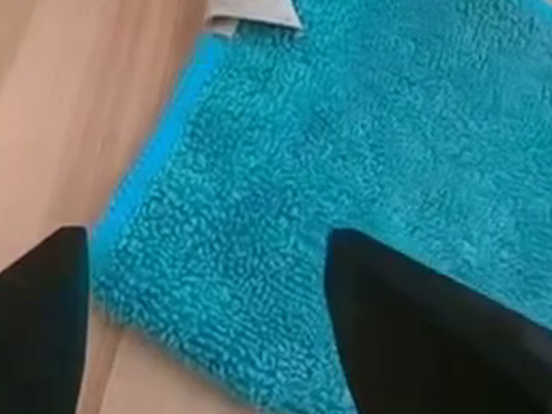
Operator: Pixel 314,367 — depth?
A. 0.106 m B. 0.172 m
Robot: B.
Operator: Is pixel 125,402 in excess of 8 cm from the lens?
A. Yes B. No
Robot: A.
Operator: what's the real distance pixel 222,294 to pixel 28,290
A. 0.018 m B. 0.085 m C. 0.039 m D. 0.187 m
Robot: B.
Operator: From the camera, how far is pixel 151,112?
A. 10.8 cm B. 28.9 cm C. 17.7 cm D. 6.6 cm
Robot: C.
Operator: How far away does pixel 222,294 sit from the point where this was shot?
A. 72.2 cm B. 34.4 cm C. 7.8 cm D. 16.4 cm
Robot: D.
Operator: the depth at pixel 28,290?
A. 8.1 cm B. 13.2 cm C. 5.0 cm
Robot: A.
